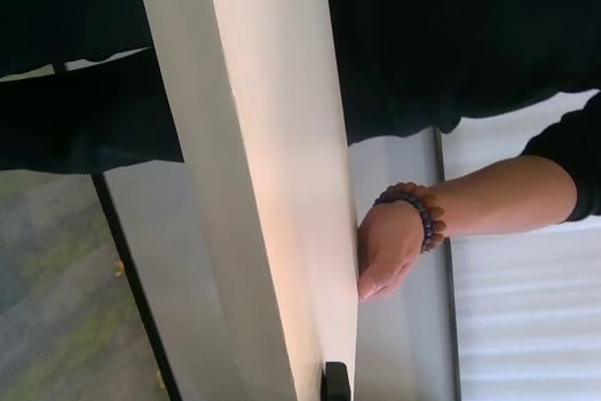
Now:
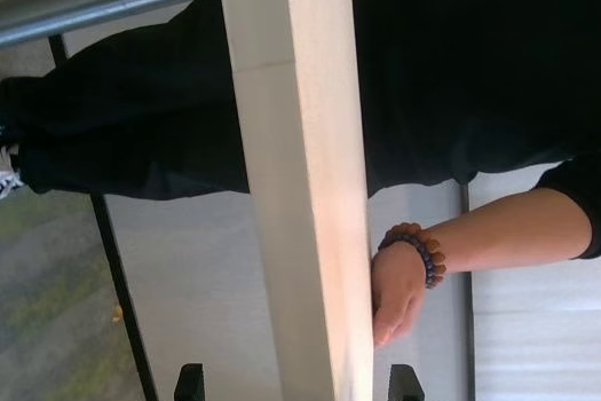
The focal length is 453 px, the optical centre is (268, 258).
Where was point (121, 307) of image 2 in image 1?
[123, 262]
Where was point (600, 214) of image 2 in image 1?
moved
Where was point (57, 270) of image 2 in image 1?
[60, 227]
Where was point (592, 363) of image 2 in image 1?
[561, 282]
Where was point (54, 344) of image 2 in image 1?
[64, 295]
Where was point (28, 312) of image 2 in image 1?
[37, 265]
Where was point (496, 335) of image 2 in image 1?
[472, 262]
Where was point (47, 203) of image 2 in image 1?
hidden
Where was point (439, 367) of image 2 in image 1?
[422, 296]
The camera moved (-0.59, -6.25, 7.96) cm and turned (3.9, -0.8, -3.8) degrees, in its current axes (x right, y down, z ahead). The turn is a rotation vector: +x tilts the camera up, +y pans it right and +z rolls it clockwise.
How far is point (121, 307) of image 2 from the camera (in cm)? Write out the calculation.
Same point in image 1: (123, 262)
Lens distortion: small
Corrected for the turn = (123, 262) rotated by (-3.9, 0.8, 3.8) degrees = (129, 283)
Shift in y = 283 - 307 = -24 px
Pixels from centre = 283 - 258 = 25 px
Depth = (focal length * move down - pixels from centre * move ahead) / shift = (453 * (-6.25) - 25 * 7.96) / (-24) = (-2831.25 - 199) / (-24) = -3030.25 / (-24) = 126.3 cm
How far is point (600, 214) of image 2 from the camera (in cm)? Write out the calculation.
Same point in image 1: it moved, so can't triangulate
Depth by eye: about 45.7 cm
